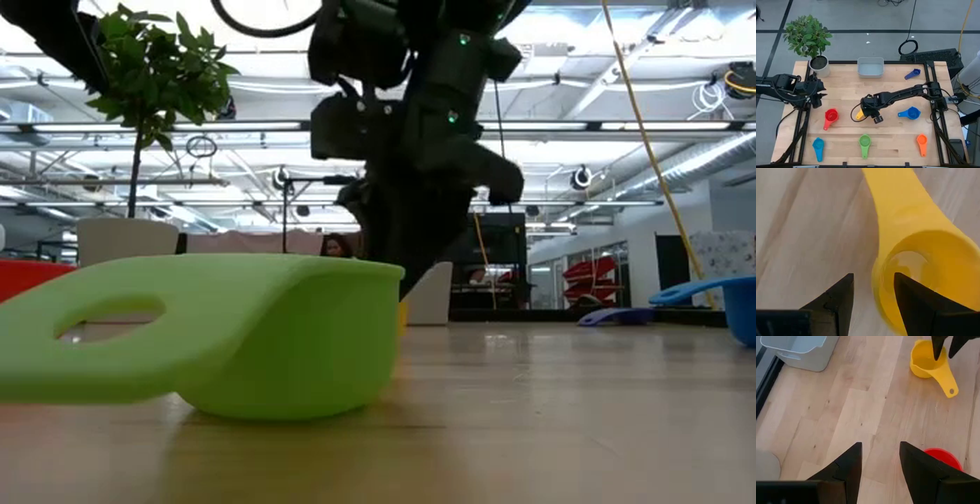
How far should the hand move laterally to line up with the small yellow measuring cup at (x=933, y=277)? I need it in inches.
Right by 2.1 inches

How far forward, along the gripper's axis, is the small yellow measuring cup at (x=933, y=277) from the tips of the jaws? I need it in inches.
Approx. 0.7 inches

